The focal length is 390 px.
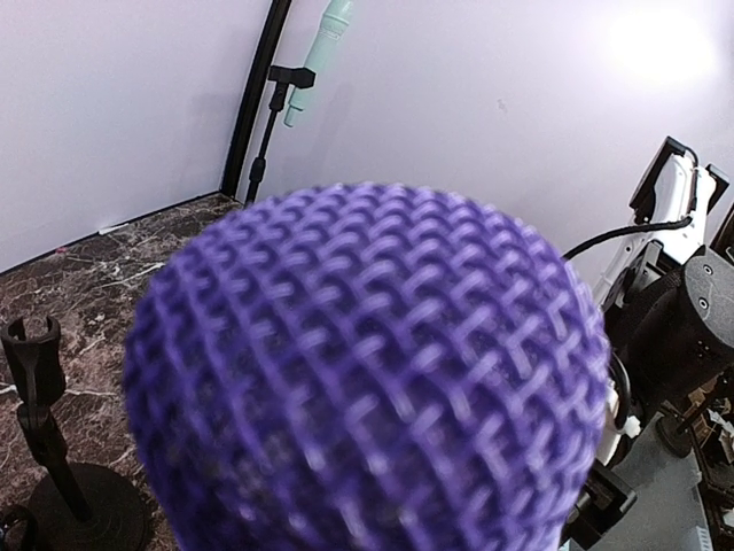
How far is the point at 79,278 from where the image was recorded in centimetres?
46.8

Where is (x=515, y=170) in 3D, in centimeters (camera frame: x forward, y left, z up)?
(66.9, -29.2, 19.7)

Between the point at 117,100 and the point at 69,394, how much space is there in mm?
443

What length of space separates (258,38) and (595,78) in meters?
0.674

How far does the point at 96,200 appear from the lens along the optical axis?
56.0 centimetres

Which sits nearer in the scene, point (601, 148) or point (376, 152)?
point (601, 148)

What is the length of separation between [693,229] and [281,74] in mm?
597

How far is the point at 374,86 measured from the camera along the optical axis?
710 mm

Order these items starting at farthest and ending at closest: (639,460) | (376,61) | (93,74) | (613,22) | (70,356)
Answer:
1. (376,61)
2. (639,460)
3. (613,22)
4. (93,74)
5. (70,356)

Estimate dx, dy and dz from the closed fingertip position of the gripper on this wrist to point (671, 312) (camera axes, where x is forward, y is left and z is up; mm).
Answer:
(54, -148, 37)

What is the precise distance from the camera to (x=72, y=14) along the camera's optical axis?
342 mm

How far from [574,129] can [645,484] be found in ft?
2.090

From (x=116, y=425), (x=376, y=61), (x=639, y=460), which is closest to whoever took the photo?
(x=116, y=425)

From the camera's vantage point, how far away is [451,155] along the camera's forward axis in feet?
2.322

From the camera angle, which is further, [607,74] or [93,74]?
[607,74]

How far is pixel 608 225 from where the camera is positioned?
0.631 meters

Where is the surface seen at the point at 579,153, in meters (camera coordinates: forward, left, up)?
(0.609, -0.401, 0.224)

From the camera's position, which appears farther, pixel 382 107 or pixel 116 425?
pixel 382 107

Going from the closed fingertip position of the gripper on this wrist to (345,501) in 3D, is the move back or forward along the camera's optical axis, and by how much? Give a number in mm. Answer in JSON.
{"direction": "back", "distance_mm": 56}

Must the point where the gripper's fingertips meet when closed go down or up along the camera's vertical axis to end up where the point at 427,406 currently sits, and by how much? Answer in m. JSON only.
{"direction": "up", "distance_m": 0.041}

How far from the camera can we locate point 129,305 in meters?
0.468

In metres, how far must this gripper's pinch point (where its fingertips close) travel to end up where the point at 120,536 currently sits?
0.284

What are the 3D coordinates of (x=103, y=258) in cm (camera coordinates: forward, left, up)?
(52.0, 39.0, 2.9)

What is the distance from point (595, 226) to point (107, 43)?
87.6 centimetres

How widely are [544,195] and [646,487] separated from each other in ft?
1.837

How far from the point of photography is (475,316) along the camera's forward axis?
0.043m

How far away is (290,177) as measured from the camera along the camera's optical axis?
856 mm
